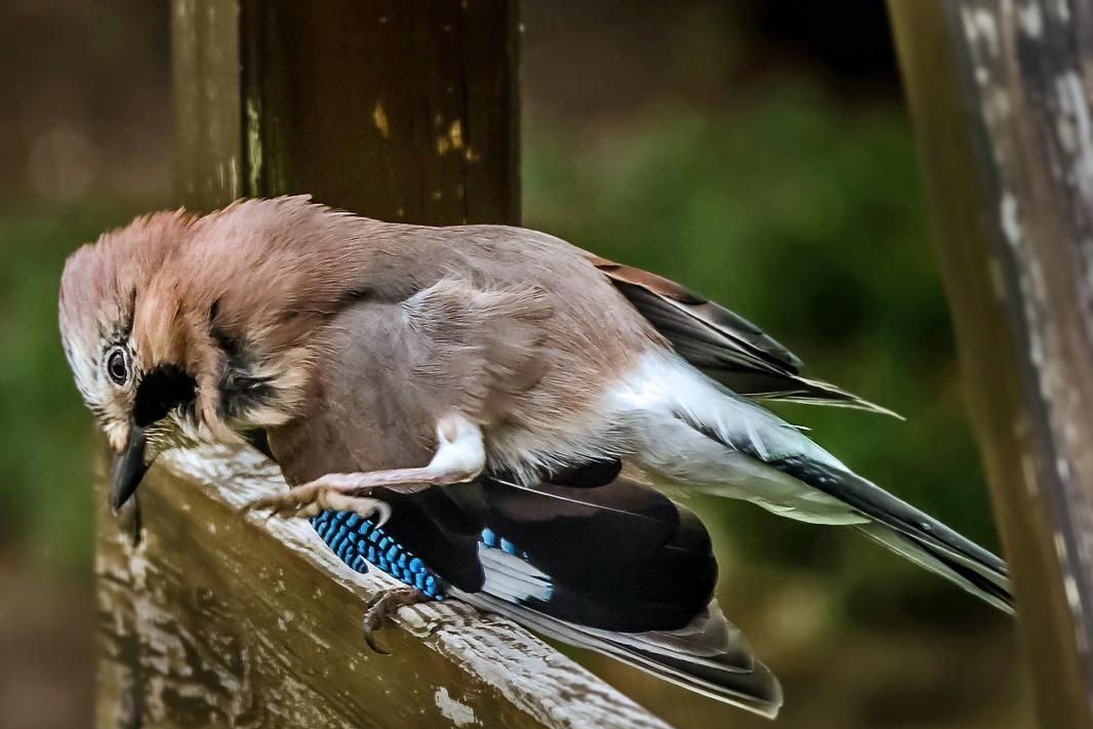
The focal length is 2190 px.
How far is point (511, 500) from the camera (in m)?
0.650
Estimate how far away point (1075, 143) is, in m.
0.487
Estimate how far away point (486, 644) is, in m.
0.730
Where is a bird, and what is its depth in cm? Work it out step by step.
Location: (476, 418)
Opposite edges: (68, 284), (1011, 597)
Apparent size = √((1011 - 68)² + (597 - 284)²) = 994 px
Real size ≈ 30.0 cm
Distance from the camera = focal length × real size / apparent size = 2190 × 30.0 / 994 = 66.1 cm
